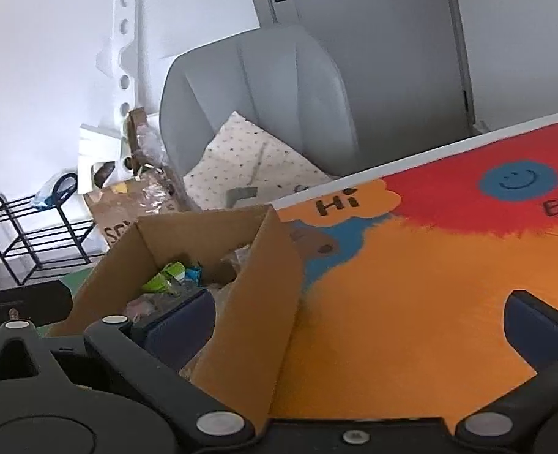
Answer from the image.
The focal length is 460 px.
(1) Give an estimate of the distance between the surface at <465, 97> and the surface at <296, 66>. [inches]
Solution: The 3D distance between the surface at <465, 97> and the surface at <296, 66> comes to 49.0 in.
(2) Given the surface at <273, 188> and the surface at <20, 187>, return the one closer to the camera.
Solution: Between the surface at <273, 188> and the surface at <20, 187>, the lens is nearest to the surface at <273, 188>.
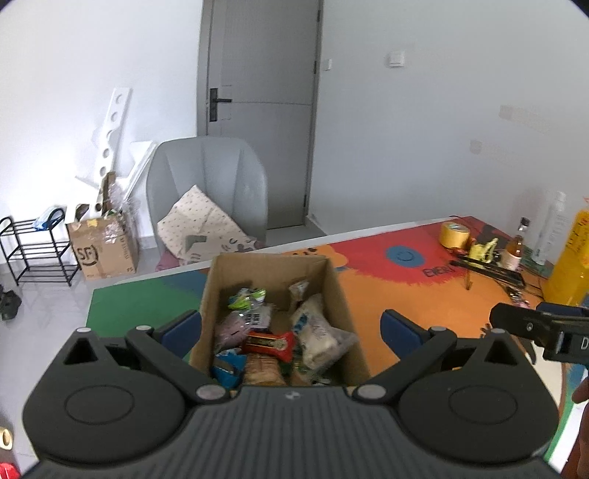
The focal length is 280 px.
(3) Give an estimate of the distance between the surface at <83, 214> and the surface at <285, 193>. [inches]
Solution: The 3D distance between the surface at <83, 214> and the surface at <285, 193> comes to 58.8 in.
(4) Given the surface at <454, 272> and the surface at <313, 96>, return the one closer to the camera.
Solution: Between the surface at <454, 272> and the surface at <313, 96>, the lens is nearest to the surface at <454, 272>.
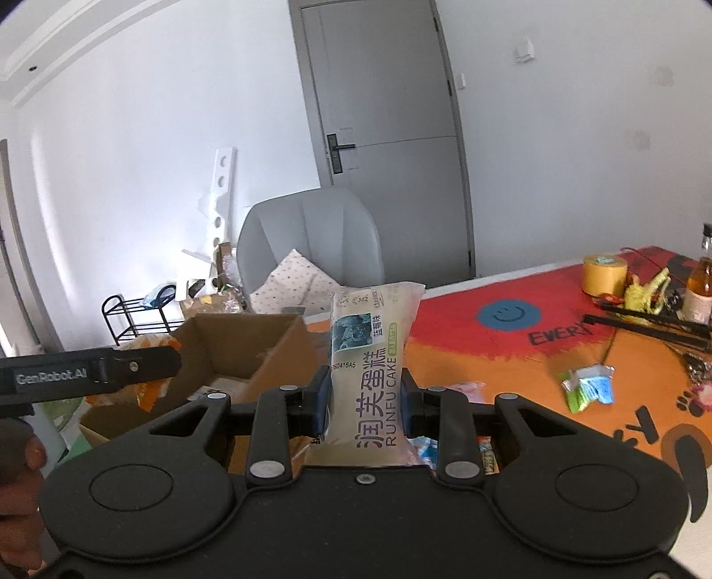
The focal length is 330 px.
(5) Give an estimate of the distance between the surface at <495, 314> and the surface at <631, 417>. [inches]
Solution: The 3D distance between the surface at <495, 314> and the surface at <631, 417> comes to 9.9 in.
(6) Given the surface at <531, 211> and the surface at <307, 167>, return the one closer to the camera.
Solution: Between the surface at <531, 211> and the surface at <307, 167>, the lens is nearest to the surface at <531, 211>.
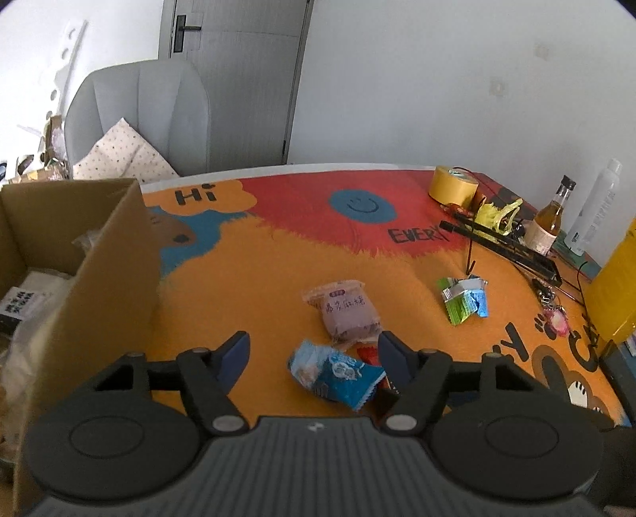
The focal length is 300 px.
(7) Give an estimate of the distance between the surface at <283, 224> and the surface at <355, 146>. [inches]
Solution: The 3D distance between the surface at <283, 224> and the surface at <355, 146> comes to 43.5 in.
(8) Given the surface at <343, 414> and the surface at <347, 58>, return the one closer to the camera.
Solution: Between the surface at <343, 414> and the surface at <347, 58>, the lens is nearest to the surface at <343, 414>.
